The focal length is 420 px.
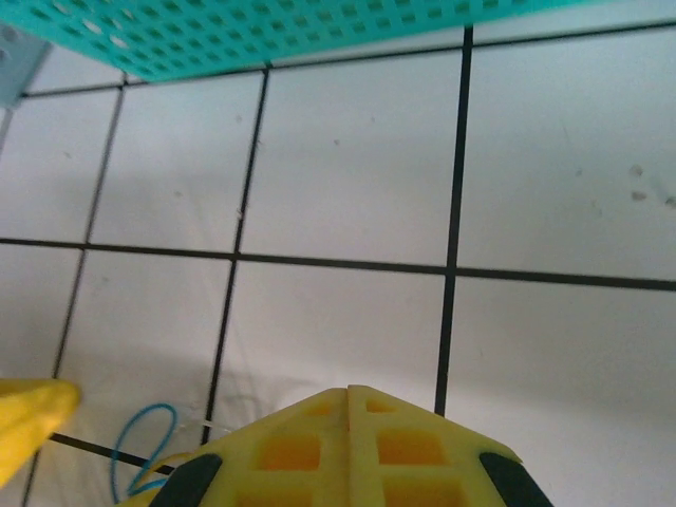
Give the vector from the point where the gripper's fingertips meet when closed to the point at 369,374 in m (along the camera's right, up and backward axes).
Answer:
(0.011, -0.012, -0.074)

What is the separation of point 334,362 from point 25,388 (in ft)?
0.492

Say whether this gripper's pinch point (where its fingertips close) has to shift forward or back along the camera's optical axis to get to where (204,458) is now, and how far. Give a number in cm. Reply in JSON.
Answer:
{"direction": "back", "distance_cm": 3.0}

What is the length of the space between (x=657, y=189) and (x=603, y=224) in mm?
21

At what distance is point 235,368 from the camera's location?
0.187 m

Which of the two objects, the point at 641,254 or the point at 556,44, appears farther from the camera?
the point at 556,44

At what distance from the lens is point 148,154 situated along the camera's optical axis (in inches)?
9.10

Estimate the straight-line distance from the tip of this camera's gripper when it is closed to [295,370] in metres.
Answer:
0.087

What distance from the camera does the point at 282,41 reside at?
187 millimetres

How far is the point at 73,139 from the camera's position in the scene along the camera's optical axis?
0.254m

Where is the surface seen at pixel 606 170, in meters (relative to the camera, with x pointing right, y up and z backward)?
(0.100, 0.032, -0.153)

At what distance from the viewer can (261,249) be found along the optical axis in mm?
195

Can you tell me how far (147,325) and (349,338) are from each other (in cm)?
10.6

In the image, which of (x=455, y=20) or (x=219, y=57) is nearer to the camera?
(x=455, y=20)

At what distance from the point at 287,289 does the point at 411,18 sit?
12.5cm

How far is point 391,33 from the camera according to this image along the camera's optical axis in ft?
0.595

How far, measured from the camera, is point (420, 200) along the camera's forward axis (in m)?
0.174

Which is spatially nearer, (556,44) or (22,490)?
(556,44)

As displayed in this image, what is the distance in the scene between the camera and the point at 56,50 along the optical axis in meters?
0.278

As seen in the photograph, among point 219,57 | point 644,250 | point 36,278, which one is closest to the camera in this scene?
point 644,250

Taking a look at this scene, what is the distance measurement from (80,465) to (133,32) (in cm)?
20.5

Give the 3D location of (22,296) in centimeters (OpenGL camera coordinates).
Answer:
(-18.4, -2.2, -24.2)

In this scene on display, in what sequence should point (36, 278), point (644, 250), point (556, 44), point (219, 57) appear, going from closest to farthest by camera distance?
point (644, 250) < point (556, 44) < point (219, 57) < point (36, 278)

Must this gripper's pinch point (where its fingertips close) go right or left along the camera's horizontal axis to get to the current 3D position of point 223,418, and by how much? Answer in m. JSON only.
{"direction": "left", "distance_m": 0.053}

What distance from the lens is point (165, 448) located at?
190 millimetres

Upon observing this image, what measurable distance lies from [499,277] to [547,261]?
0.059 feet

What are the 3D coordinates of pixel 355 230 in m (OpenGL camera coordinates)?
(0.008, 0.012, -0.181)
